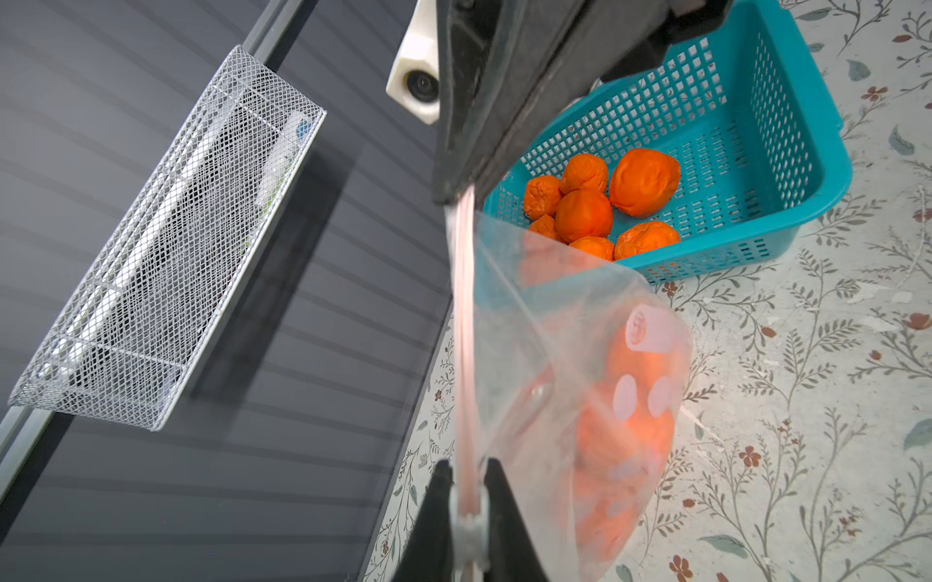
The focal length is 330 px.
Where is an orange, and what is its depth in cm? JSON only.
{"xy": [645, 176], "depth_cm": 37.2}
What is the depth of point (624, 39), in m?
0.084
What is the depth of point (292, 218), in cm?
51.2
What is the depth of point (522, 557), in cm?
6.2
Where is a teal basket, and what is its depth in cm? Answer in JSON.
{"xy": [733, 107], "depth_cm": 38.4}
